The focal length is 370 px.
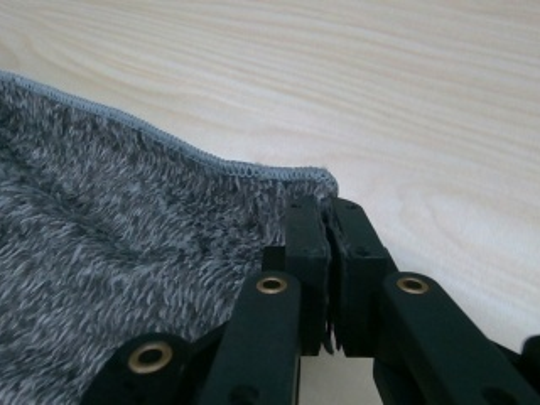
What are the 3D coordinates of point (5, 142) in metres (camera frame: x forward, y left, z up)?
(0.221, 0.154, 0.035)

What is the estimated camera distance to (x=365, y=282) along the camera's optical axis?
0.08 meters

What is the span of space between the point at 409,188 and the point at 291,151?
64mm

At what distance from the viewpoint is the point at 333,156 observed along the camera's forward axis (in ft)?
0.63

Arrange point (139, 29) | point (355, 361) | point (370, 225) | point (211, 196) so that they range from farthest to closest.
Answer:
1. point (139, 29)
2. point (211, 196)
3. point (355, 361)
4. point (370, 225)

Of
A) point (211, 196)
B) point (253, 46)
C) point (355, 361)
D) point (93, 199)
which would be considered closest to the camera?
point (355, 361)

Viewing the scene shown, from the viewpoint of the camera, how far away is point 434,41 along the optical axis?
22.8cm

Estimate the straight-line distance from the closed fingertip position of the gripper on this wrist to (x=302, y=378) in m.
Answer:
0.07

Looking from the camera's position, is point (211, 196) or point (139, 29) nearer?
point (211, 196)

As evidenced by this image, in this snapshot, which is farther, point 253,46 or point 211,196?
point 253,46

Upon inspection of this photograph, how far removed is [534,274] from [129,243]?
18.2cm

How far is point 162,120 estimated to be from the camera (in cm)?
22.1

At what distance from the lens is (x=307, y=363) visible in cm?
14.2

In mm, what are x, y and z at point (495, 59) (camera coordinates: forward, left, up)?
(212, -136, 86)

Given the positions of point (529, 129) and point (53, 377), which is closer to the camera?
point (53, 377)

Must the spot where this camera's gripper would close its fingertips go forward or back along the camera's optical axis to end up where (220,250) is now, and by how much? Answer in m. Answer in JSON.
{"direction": "forward", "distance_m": 0.057}

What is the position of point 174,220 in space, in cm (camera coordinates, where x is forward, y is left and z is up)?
(18.1, 4.6, -0.9)

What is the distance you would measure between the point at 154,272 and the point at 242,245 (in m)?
0.04

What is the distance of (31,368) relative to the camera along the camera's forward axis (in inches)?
6.04

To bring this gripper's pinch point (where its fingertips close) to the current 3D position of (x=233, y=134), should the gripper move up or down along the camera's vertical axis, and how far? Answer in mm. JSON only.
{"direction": "up", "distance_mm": 45}

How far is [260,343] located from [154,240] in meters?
0.13

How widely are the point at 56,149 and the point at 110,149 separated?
0.119ft

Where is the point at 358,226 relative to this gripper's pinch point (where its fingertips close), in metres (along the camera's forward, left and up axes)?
(-0.021, -0.007, 0.000)

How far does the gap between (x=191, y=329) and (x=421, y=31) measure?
22.6 centimetres

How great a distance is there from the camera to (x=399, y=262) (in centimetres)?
15.6

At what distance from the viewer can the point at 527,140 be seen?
0.18 m

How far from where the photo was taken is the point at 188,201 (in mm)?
183
